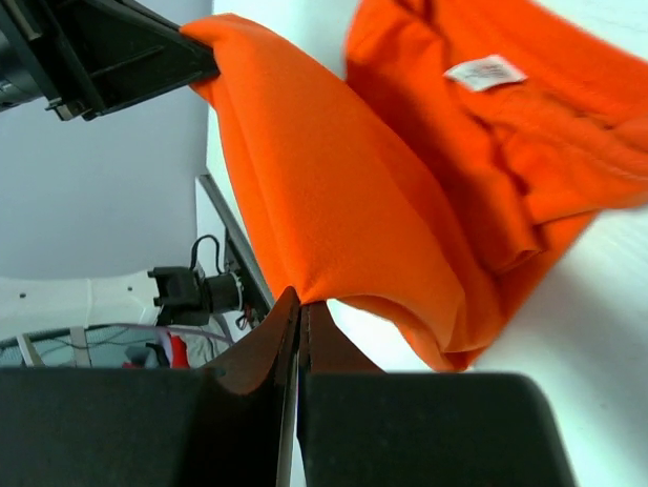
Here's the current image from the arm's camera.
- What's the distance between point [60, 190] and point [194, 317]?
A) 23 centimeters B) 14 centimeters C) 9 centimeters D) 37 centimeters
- D)
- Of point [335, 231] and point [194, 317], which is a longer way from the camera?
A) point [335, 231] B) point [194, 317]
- B)
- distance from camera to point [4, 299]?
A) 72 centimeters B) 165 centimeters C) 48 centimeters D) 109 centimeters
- C)
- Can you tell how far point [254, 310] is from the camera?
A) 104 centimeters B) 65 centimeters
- B)
